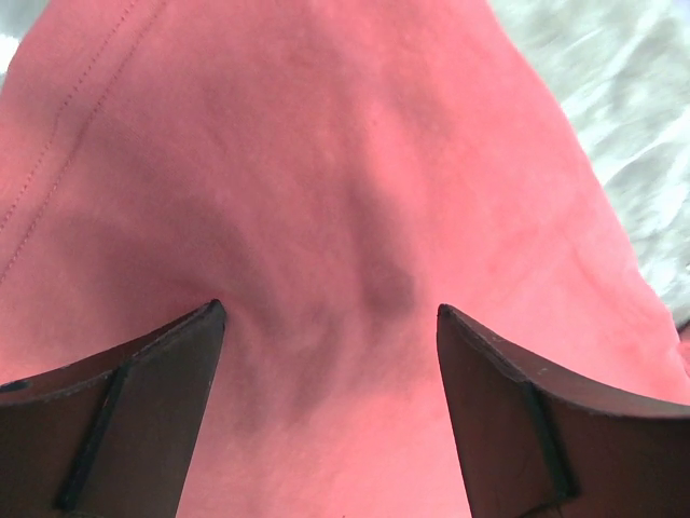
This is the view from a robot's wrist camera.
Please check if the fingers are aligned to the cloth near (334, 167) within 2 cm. no
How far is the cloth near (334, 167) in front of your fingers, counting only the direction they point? The cloth near (334, 167) is 39 mm ahead.
